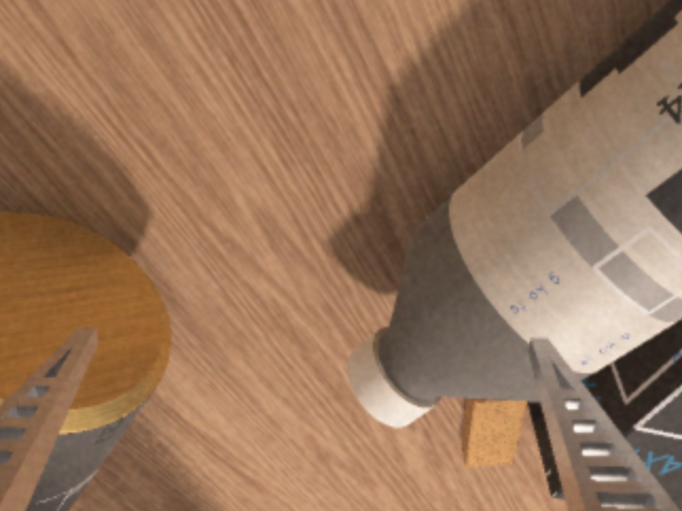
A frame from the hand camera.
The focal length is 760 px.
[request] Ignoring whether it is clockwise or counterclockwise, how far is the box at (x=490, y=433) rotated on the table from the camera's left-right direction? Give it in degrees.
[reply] 88
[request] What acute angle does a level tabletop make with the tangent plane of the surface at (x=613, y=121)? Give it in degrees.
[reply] 75
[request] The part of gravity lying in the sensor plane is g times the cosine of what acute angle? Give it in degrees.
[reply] 45
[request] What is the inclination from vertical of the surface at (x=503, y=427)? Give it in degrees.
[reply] 90
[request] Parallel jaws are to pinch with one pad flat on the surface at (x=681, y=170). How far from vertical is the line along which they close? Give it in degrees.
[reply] 42
